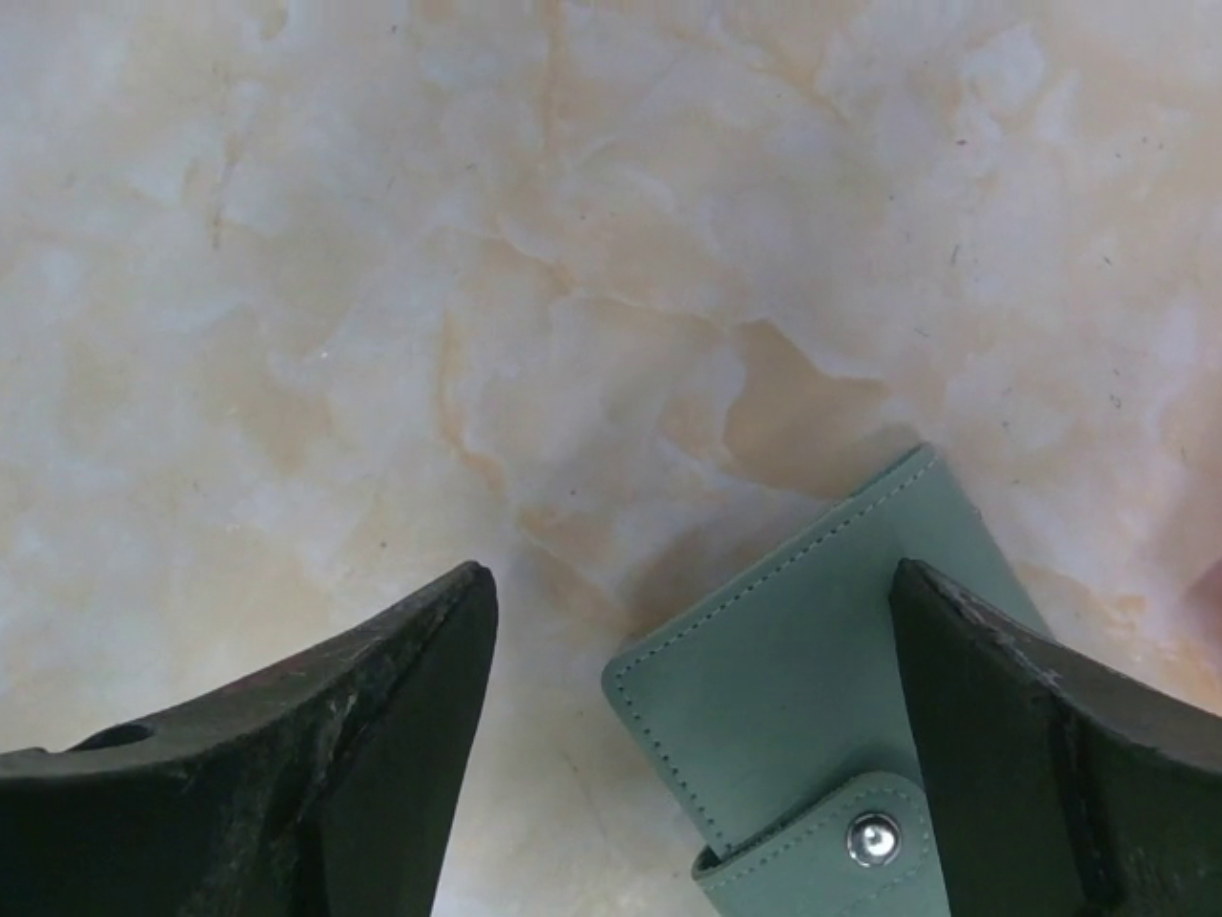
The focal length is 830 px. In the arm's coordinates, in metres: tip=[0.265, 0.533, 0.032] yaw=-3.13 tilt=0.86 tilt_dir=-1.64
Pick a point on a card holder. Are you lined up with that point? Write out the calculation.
Card holder: at (800, 661)
Where the gripper would land if lowered vertically: (690, 570)
Gap right in the picture ≈ 0.019 m
Gap up in the picture ≈ -0.015 m
Picture right, in the arm's axes = (cos(yaw), sin(yaw)) = (cos(-3.13), sin(-3.13)) = (-1.000, -0.012)
Picture up, in the arm's axes = (-sin(yaw), cos(yaw)) = (0.012, -1.000)
Move = gap right × picture right + gap up × picture up = 0.019 × (-1.000, -0.012) + (-0.015) × (0.012, -1.000) = (-0.019, 0.015) m
New position = tip + move = (0.265, 0.533) + (-0.019, 0.015) = (0.246, 0.548) m
Distance to move = √((-0.019)² + 0.015²) = 0.024 m
Lined up (within 0.02 m)? 0.024 ≥ 0.02, so no
